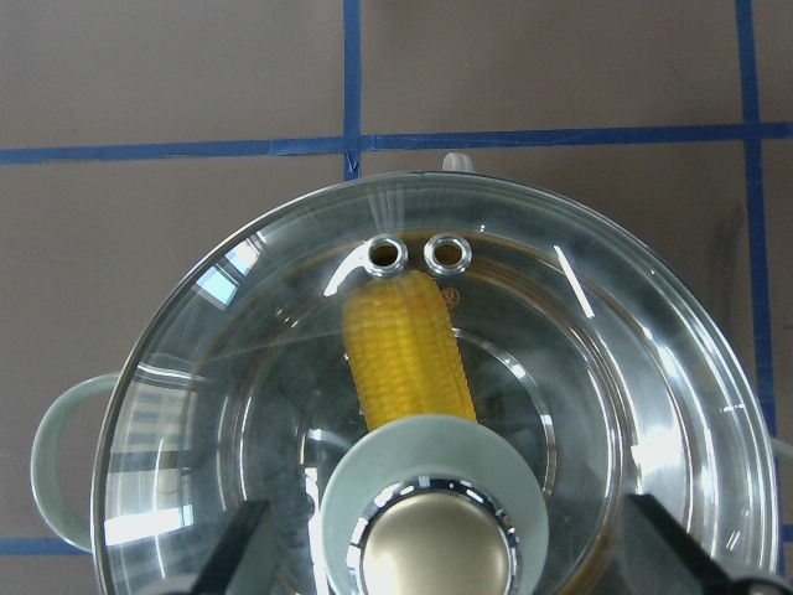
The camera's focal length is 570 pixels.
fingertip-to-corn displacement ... left: 1.0 cm, up: 2.2 cm, forward: 8.7 cm
